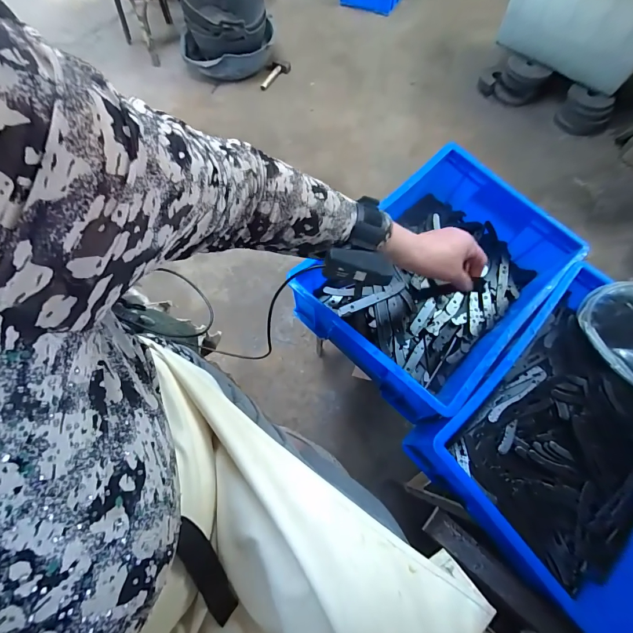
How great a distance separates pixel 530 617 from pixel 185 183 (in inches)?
23.90

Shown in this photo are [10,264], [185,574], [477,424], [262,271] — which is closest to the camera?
[10,264]

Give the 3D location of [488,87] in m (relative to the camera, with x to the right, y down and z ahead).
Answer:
(0.939, -1.250, 1.819)

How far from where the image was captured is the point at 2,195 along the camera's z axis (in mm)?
107

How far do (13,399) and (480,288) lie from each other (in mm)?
482

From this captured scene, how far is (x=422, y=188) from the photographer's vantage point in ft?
2.261

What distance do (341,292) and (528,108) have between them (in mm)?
1971

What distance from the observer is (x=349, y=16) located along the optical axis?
2199 mm

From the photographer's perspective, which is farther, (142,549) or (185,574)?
(185,574)

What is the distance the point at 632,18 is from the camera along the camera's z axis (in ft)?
4.555

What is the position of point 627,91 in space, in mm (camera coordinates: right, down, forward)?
(1564, -1130, 1674)

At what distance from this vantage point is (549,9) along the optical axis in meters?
1.531

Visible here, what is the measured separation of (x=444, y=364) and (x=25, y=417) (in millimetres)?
526

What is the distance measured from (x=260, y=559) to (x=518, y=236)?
2.145 feet

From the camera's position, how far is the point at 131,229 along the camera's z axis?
0.166 m

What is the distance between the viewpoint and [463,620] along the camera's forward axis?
315 millimetres

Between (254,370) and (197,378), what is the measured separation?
89.0cm

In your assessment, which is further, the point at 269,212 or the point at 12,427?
the point at 269,212

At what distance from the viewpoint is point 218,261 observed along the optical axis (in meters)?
1.400

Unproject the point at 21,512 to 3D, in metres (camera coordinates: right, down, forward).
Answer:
(-0.116, 0.077, 0.131)

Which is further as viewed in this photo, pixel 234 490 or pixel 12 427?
pixel 234 490

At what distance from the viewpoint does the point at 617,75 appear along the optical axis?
5.003 ft

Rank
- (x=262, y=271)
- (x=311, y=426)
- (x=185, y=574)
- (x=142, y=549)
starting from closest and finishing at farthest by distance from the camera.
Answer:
(x=142, y=549)
(x=185, y=574)
(x=311, y=426)
(x=262, y=271)
